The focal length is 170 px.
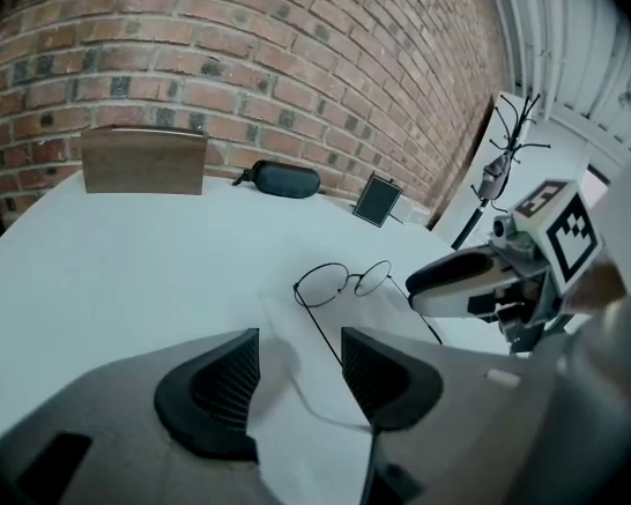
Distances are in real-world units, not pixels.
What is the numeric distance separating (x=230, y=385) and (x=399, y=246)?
44.1 centimetres

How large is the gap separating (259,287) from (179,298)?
73 mm

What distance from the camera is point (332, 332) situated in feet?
0.517

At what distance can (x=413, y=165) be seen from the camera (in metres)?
0.711

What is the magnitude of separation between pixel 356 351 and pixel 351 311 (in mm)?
111

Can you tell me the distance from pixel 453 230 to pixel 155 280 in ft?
4.931

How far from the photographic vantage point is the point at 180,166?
7.99 inches

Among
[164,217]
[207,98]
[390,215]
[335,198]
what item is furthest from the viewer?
[390,215]

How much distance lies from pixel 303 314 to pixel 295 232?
5.78 inches

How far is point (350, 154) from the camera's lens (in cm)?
50.3

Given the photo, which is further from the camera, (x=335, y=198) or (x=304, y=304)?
(x=335, y=198)

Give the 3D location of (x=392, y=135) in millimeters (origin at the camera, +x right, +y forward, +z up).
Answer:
(285, 535, 418)

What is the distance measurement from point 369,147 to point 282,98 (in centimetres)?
33.3

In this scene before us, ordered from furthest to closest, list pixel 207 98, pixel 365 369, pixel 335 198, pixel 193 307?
pixel 335 198 > pixel 207 98 > pixel 193 307 > pixel 365 369

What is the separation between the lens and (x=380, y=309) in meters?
0.211

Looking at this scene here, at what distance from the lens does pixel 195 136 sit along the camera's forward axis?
0.629 ft

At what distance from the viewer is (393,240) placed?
43.3 cm

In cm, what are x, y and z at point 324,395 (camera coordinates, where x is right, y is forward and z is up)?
(0.8, 10.9, -10.6)

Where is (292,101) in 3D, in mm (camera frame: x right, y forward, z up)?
(-46, 319, 348)

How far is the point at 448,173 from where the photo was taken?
0.975 m

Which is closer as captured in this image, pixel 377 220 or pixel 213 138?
pixel 213 138

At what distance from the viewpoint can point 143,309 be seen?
0.096 metres
